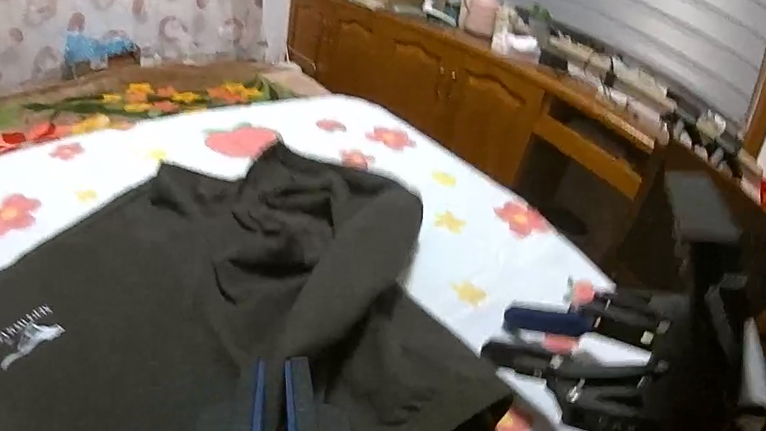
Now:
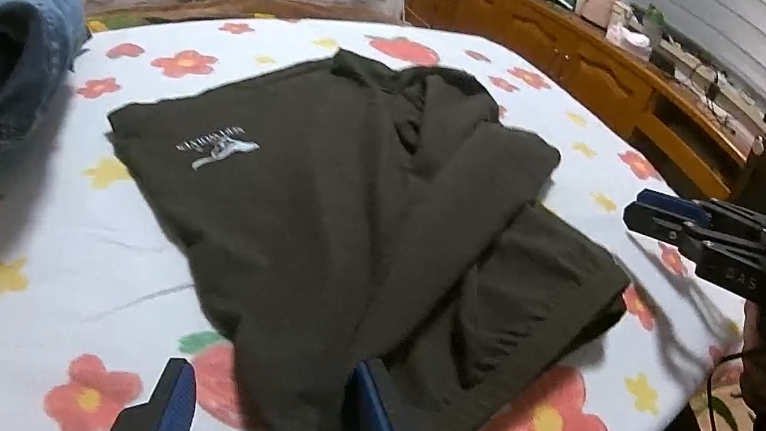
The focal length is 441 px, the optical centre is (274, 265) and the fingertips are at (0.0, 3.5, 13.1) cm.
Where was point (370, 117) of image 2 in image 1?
[186, 262]
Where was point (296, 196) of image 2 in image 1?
[103, 388]
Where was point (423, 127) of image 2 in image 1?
[247, 262]
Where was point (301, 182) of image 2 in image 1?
[108, 369]
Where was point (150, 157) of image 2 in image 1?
out of view
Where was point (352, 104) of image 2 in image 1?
[167, 248]
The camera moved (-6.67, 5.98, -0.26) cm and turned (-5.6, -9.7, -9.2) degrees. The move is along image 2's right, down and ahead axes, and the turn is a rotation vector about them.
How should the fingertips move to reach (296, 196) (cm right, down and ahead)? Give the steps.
Same point in image 1: (103, 388)
Lens distortion: too large to triangulate
Estimated depth ≈ 19.3 cm
Right of the camera = (x − centre x) × depth / focal length = (296 − 274) × 19.3 / 441 = 1.0 cm
Down from the camera = (y − centre y) × depth / focal length = (196 − 265) × 19.3 / 441 = -3.0 cm
From the fingertips = (right, down, depth) − fingertips = (1.0, -3.0, 19.3) − (0.0, 3.5, 13.1) = (1.0, -6.5, 6.2) cm
Between the fingers? no
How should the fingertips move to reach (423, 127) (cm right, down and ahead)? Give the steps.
Same point in image 1: (247, 262)
Lens distortion: too large to triangulate
Estimated depth ≈ 23.6 cm
Right of the camera ≈ 8.6 cm
Down from the camera ≈ -8.0 cm
From the fingertips = (right, down, depth) − fingertips = (8.6, -8.0, 23.6) − (0.0, 3.5, 13.1) = (8.6, -11.5, 10.5) cm
Between the fingers? no
